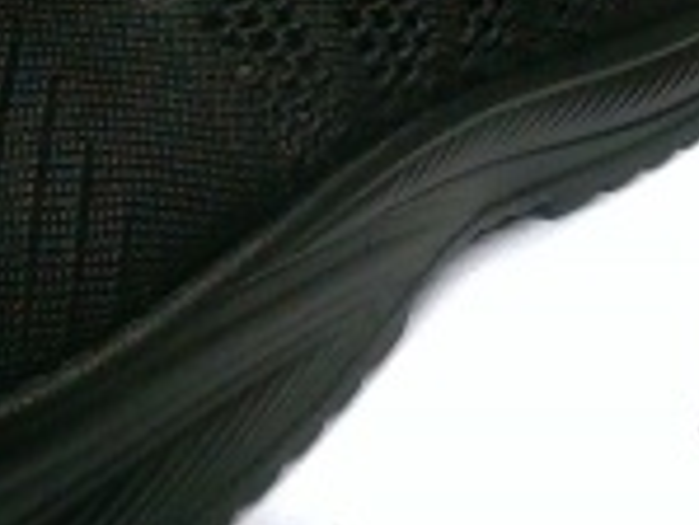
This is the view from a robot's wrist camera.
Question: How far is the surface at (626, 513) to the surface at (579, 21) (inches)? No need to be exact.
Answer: 3in.

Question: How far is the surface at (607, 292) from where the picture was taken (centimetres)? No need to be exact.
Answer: 17cm.

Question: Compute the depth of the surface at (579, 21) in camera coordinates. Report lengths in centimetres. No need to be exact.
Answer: 15cm.

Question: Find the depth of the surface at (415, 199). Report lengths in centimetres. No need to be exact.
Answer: 14cm.

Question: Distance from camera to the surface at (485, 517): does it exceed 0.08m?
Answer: Yes.

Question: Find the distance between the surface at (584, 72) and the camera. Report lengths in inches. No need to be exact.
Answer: 6in.

